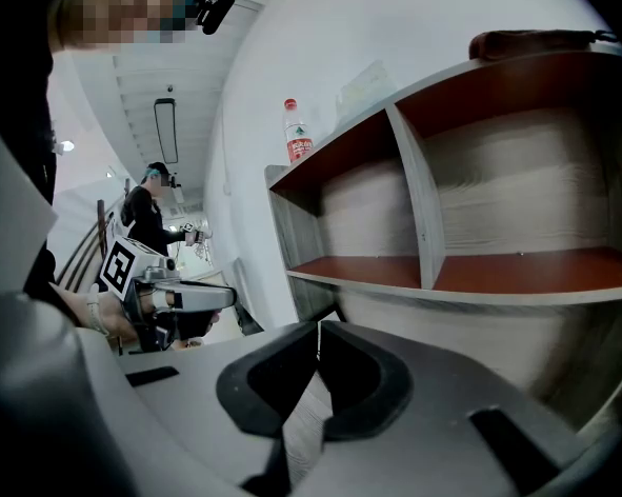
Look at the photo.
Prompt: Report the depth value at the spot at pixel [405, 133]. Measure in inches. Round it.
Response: Roughly 5in.

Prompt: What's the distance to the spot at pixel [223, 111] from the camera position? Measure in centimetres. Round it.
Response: 118cm or so.

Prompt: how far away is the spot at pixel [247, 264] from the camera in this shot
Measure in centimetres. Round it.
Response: Depth: 122cm.

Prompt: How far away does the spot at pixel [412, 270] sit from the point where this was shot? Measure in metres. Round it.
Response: It's 0.21m away.

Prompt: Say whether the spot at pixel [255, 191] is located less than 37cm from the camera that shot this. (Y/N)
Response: N

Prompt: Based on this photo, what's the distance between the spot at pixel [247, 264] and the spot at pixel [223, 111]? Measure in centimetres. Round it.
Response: 155cm or so.

